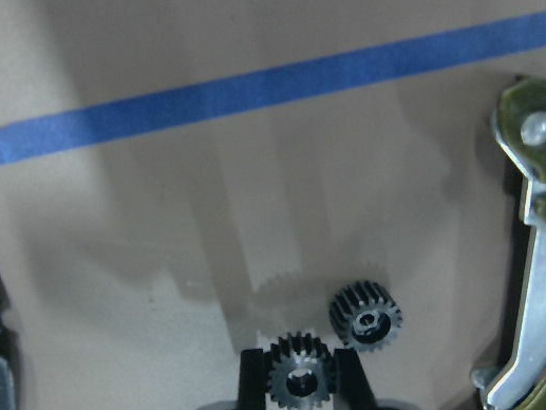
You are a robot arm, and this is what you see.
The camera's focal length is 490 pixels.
**distance from the spot at pixel (465, 31) to the spot at pixel (174, 107)? (Unit: meters)**
0.082

**Estimate the distance between the camera and the spot at pixel (320, 134). (Unit: meters)**
0.140

**Tell me how far into the scene the spot at pixel (465, 31) sits, measured from the camera. (Unit: meters)**
0.136

**does the camera sit more than 0.1m from the spot at pixel (174, 107)
Reply YES or NO.**
YES.

**in the picture how much farther away the spot at pixel (165, 407) is than the spot at pixel (294, 68)
(Unit: meters)**
0.036

**How far into the scene is the spot at pixel (301, 346), counting from the camera? (Unit: meters)**
0.146

